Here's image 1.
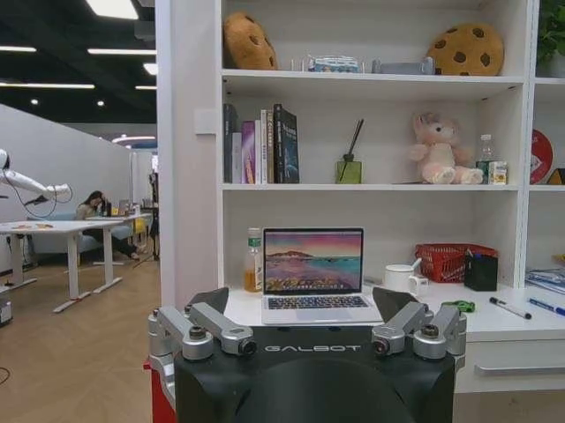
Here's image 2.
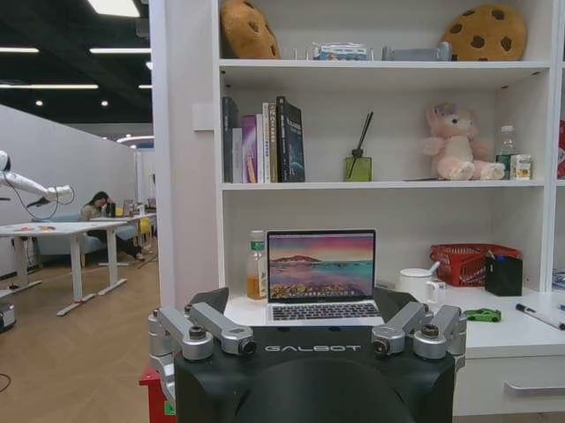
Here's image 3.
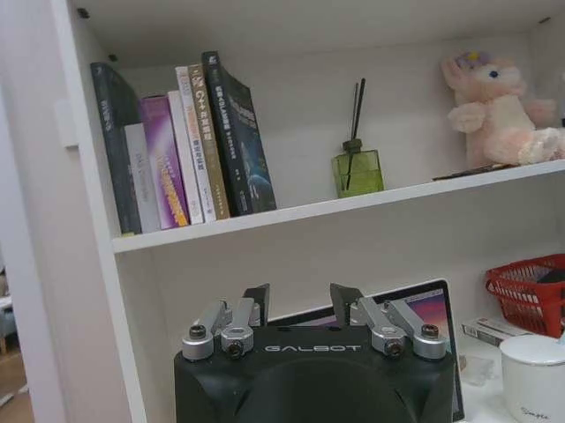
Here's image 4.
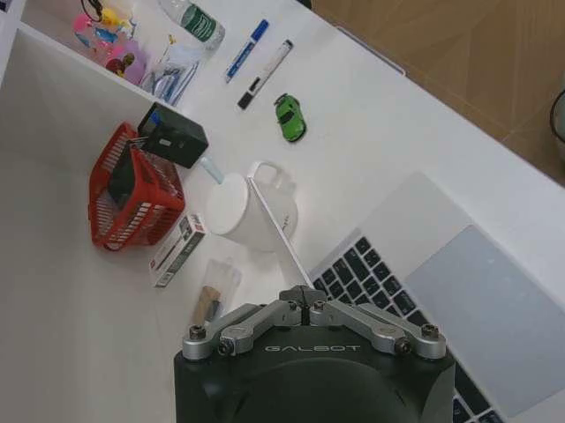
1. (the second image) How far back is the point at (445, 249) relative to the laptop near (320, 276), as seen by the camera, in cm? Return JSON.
{"estimate_cm": 30.0}
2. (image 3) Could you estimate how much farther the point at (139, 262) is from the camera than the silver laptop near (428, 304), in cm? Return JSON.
{"estimate_cm": 11.4}
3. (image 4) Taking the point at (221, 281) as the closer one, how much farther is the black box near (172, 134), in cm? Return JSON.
{"estimate_cm": 13.2}
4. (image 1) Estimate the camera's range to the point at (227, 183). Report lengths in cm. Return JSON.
{"estimate_cm": 106.0}
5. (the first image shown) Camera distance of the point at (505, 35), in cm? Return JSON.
{"estimate_cm": 117.7}
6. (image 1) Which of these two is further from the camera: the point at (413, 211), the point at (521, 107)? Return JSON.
{"estimate": "point at (413, 211)"}
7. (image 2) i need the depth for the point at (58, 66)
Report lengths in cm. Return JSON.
{"estimate_cm": 460.2}
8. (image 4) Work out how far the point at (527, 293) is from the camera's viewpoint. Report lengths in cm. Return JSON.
{"estimate_cm": 28.5}
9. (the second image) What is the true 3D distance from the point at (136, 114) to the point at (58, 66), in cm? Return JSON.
{"estimate_cm": 122.0}
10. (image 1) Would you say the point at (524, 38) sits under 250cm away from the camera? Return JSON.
{"estimate": true}
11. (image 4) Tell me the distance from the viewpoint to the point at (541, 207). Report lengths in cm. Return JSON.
{"estimate_cm": 29.9}
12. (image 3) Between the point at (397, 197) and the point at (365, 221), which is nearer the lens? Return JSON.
{"estimate": "point at (397, 197)"}
